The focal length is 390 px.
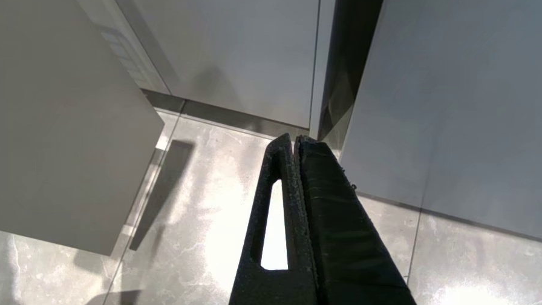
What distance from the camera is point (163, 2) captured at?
552 millimetres

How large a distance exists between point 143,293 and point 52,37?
542mm

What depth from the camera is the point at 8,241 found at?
844 mm

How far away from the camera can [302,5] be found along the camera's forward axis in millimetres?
476

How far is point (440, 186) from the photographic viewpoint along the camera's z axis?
2.178ft

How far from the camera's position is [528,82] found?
0.36m

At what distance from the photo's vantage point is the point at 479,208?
715mm

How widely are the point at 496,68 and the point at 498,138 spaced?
0.462ft

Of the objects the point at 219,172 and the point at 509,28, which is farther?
the point at 219,172

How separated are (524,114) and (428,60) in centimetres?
12.5

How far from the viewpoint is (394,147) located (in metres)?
0.58

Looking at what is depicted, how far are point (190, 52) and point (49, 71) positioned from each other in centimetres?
23.5

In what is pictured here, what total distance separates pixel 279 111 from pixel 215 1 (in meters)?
0.29

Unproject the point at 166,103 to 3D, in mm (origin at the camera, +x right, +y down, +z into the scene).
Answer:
(-255, -119, 953)

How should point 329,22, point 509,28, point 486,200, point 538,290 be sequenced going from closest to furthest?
point 509,28 → point 329,22 → point 486,200 → point 538,290

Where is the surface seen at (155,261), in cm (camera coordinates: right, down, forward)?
(-24.4, 23.0, 82.1)

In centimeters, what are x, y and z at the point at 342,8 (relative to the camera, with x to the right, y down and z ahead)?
(8.9, -17.9, 49.0)

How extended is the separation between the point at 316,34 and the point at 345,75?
0.399ft

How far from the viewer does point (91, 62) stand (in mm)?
552

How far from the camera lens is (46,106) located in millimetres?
489

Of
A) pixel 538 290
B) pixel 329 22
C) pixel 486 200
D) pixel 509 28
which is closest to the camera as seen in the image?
pixel 509 28

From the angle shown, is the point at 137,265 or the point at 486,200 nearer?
the point at 486,200

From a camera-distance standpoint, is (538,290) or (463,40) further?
(538,290)
